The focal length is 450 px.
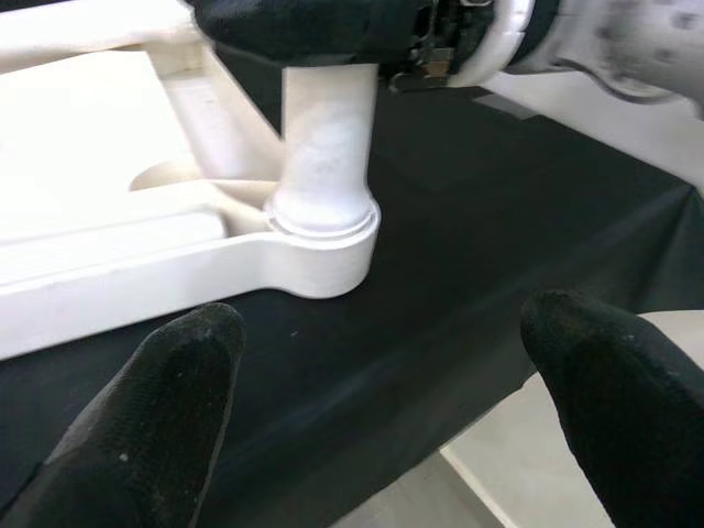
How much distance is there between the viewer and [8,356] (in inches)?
7.14

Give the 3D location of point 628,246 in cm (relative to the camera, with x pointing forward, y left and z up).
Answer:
(32.3, -19.4, 1.2)

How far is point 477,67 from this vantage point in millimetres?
168

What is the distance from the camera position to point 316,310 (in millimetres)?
221

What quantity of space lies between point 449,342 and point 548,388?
0.453ft

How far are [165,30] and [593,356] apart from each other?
33.0cm

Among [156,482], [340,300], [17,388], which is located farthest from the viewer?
[340,300]

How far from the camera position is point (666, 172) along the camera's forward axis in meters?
0.378

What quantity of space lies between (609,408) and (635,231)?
0.298 metres

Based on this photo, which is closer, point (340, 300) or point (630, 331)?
point (630, 331)

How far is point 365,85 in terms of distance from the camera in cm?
16.4

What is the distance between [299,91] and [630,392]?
142 mm

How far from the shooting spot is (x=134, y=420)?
2.39 inches

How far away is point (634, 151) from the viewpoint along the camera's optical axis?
0.390 m

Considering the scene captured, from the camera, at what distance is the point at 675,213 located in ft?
1.161

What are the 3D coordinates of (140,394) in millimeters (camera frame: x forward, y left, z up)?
(65, 32, -19)

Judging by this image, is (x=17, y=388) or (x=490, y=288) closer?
(x=17, y=388)

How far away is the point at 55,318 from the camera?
7.07 inches

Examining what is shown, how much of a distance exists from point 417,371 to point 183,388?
0.535ft

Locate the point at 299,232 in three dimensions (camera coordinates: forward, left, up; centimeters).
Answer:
(20.0, 2.6, 1.4)

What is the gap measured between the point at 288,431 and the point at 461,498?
723 millimetres

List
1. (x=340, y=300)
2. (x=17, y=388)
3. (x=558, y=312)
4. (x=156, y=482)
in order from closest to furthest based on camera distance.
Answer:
(x=156, y=482), (x=558, y=312), (x=17, y=388), (x=340, y=300)

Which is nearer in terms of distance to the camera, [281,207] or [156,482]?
[156,482]
